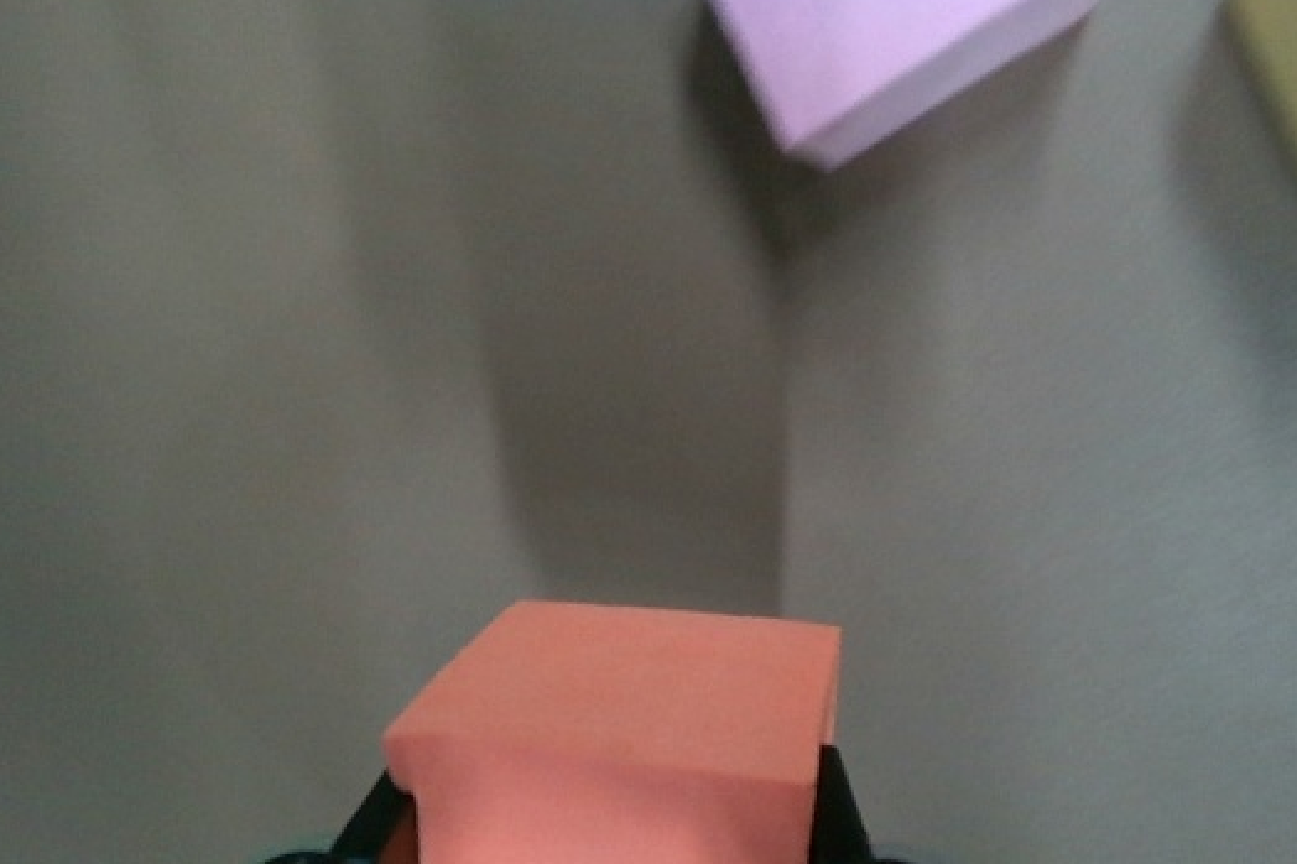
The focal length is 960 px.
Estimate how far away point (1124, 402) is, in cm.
21.7
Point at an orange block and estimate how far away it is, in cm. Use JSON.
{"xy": [605, 763], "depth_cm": 12.5}
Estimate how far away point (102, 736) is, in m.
0.335
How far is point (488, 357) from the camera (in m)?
0.260
